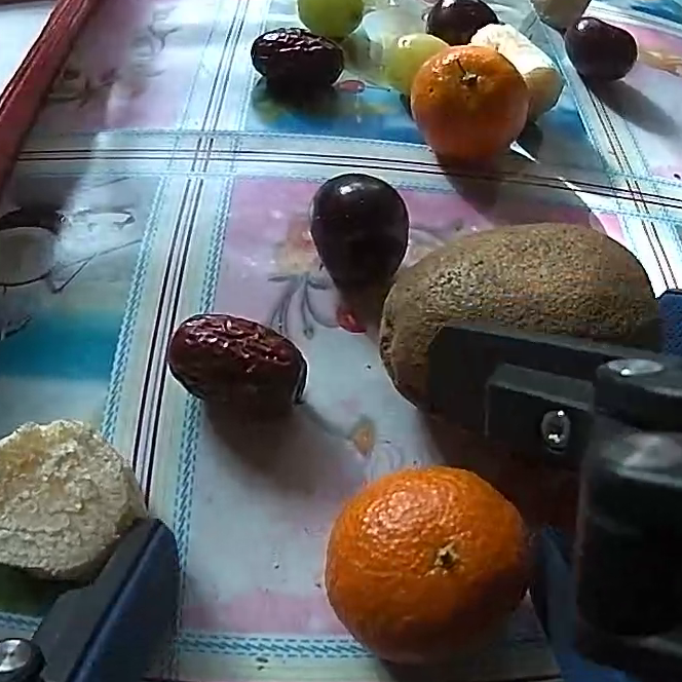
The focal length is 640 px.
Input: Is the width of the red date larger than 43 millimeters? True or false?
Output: False.
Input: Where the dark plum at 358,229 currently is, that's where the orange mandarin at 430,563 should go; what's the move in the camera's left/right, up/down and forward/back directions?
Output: Left by 11 millimeters, up by 63 millimeters, forward by 51 millimeters.
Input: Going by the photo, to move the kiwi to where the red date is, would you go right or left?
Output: Left.
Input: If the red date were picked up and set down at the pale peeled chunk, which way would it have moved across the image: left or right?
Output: Left.
